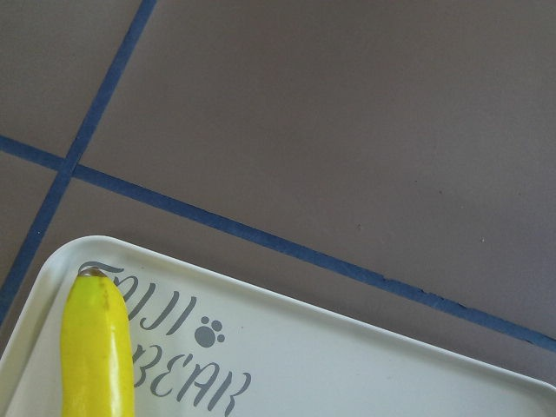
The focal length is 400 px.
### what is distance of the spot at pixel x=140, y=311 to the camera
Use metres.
about 0.26 meters

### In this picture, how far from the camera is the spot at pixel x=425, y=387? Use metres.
about 0.28 meters

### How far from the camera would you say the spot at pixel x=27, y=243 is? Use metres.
about 0.26 meters

